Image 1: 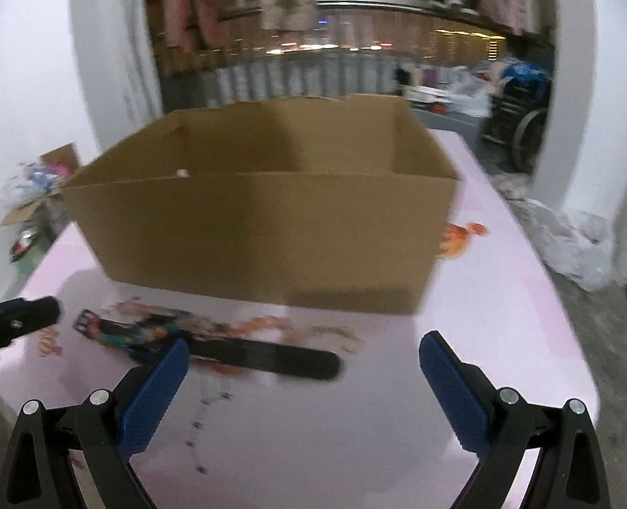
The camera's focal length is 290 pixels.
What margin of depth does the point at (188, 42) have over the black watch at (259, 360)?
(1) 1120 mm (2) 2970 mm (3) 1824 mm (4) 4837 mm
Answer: 1
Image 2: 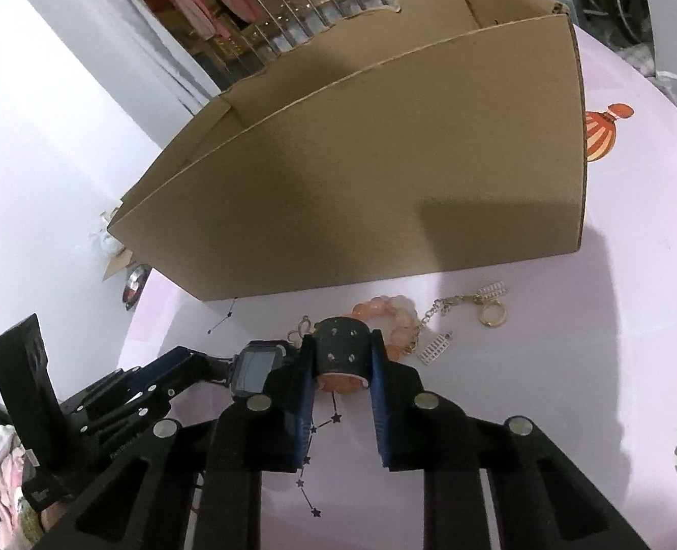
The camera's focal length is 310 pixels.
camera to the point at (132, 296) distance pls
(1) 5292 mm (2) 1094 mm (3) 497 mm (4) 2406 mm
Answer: 2
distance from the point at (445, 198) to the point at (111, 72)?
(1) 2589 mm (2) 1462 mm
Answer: 2
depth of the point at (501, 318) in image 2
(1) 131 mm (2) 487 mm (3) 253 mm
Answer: 1
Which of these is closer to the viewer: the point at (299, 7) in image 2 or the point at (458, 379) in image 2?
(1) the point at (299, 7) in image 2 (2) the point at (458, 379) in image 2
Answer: 2
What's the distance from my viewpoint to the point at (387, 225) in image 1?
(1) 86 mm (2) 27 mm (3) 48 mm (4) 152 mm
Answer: 4
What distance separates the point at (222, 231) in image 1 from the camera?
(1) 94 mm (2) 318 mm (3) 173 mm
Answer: 3
